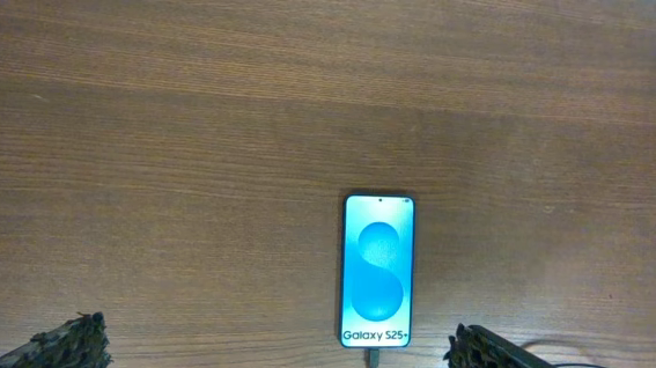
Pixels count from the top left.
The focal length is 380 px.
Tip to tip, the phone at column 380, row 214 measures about 16 centimeters.
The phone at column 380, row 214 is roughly 7 centimeters across.
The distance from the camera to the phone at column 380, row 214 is 39 centimeters.
